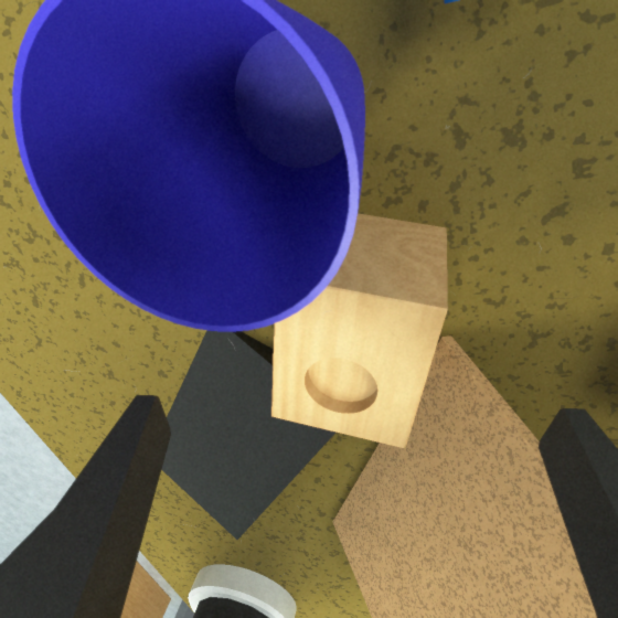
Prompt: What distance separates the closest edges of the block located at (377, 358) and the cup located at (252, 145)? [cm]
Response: 0.8 centimeters

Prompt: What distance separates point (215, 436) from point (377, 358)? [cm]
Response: 15.3 centimeters

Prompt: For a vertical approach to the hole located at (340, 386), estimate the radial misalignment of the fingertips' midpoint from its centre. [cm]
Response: 1.8 centimeters

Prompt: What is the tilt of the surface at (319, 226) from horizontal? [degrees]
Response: 83 degrees

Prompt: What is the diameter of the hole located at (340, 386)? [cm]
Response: 2.5 centimeters

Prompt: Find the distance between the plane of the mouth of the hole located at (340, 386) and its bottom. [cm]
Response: 0.6 centimeters

